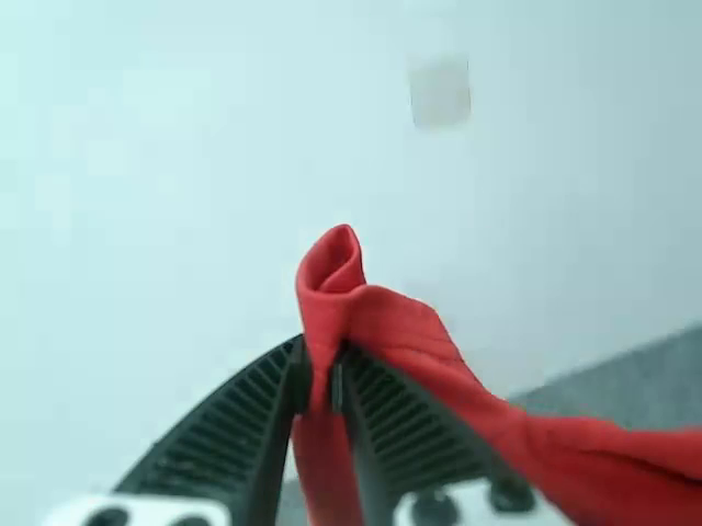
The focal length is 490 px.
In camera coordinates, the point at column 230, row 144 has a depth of 45.6 centimeters.
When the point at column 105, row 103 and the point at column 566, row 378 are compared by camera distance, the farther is the point at column 566, row 378.
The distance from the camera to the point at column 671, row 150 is 52.5 centimeters.
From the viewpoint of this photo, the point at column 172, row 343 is 50.5 centimeters away.
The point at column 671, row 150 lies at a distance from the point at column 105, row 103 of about 55.9 centimeters.
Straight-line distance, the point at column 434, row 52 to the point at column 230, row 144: 20.7 centimeters.
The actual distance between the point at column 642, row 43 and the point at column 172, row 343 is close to 55.2 centimeters.
